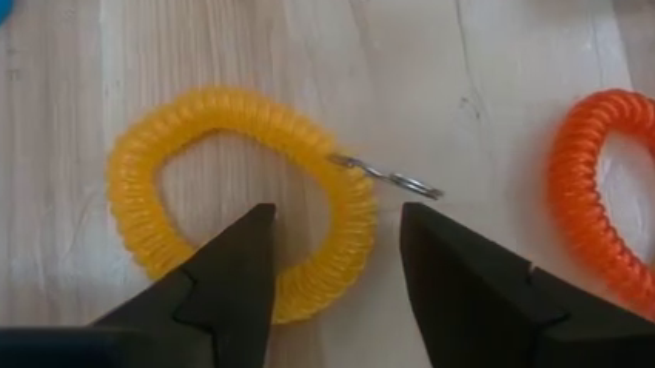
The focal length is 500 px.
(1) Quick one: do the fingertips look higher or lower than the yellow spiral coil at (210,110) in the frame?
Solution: lower
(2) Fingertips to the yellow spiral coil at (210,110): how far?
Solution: 1.5 in
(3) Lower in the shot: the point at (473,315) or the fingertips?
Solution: the point at (473,315)
